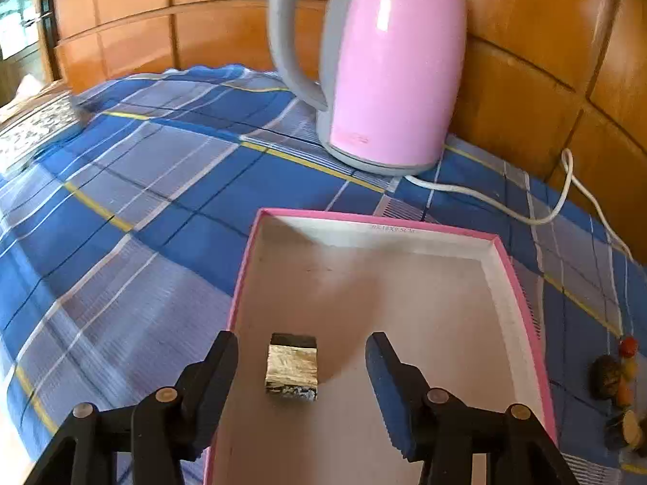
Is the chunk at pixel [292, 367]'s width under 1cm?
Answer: no
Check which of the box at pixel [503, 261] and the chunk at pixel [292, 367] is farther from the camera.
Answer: the box
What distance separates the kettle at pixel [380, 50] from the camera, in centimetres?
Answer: 19.0cm
